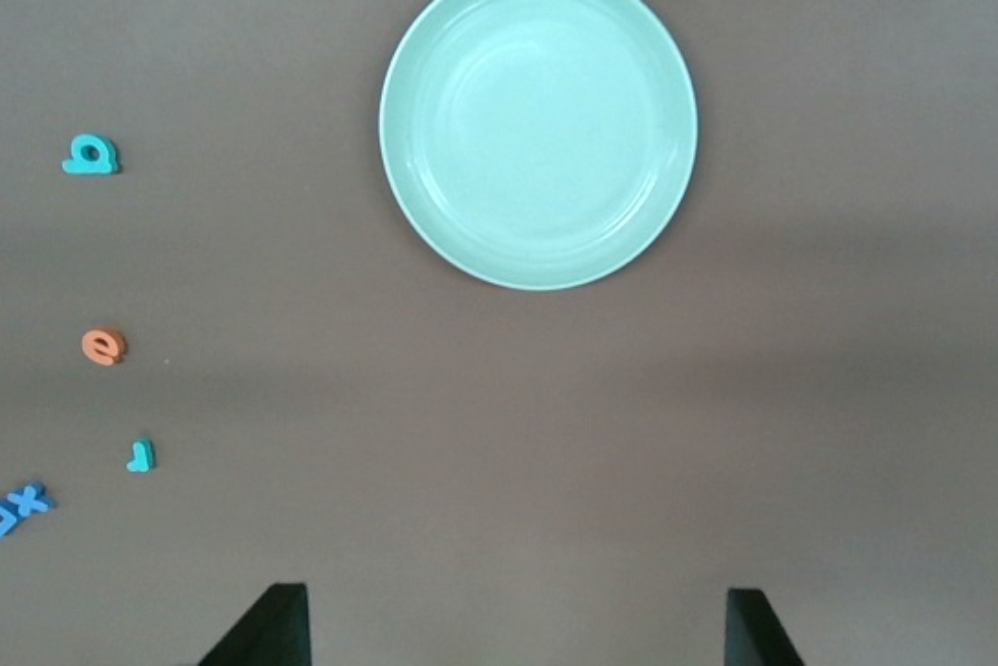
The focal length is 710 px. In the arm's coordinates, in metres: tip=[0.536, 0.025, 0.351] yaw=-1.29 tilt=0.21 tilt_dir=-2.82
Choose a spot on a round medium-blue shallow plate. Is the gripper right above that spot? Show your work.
Round medium-blue shallow plate: pixel (540, 109)
Spot straight below the gripper: (544, 273)
Gap right in the picture ≈ -0.001 m
Gap up in the picture ≈ 0.106 m
Picture right, in the arm's axes = (cos(yaw), sin(yaw)) = (cos(-1.29), sin(-1.29)) = (0.277, -0.961)
Picture up, in the arm's axes = (-sin(yaw), cos(yaw)) = (0.961, 0.277)
Move = gap right × picture right + gap up × picture up = -0.001 × (0.277, -0.961) + 0.106 × (0.961, 0.277) = (0.102, 0.030) m
Target = tip + move = (0.536, 0.025) + (0.102, 0.030) = (0.638, 0.055) m
Distance to move = √(0.102² + 0.030²) = 0.106 m
Lined up (within 0.02 m)? 0.106 ≥ 0.02, so no
